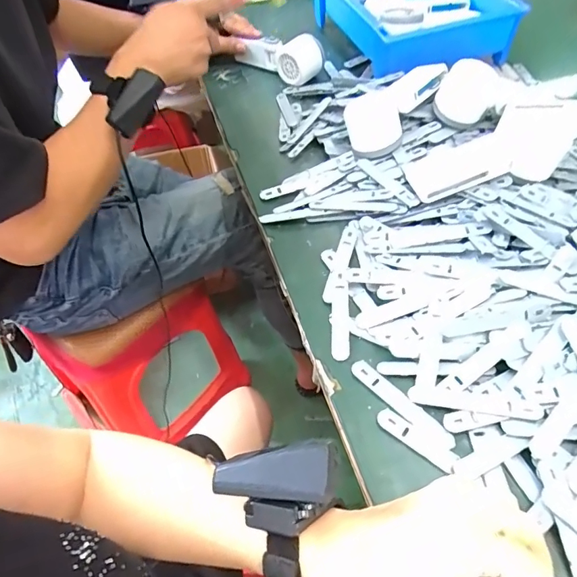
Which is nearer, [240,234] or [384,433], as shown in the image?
[384,433]

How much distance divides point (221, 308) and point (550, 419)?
1112mm

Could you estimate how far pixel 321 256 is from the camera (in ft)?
1.510

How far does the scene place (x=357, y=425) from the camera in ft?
1.164

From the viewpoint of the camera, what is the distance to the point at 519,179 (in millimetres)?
467

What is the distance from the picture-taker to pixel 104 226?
639 mm

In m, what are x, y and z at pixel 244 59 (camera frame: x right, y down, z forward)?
(-0.073, -0.385, 0.751)

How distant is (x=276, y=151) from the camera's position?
0.588m

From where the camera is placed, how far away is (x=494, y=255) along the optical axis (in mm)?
415

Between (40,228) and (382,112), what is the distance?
1.313 ft

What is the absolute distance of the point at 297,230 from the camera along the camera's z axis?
49.3cm

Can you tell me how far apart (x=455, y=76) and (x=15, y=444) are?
55.7 cm

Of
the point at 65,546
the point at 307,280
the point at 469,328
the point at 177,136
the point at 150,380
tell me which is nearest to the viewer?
the point at 65,546

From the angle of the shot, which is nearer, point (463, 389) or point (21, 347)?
point (463, 389)

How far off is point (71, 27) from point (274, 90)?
394 millimetres

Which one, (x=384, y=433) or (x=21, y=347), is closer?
(x=384, y=433)

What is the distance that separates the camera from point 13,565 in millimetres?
183

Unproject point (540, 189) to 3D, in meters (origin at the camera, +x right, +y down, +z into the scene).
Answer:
(0.259, -0.102, 0.460)

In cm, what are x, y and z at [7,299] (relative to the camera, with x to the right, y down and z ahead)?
(-40.1, 1.6, 63.7)

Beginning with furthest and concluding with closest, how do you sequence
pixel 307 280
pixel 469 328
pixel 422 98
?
1. pixel 422 98
2. pixel 307 280
3. pixel 469 328

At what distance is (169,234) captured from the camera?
2.109 feet

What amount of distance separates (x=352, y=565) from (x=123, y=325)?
2.022 ft

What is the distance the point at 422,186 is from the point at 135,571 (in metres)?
0.418
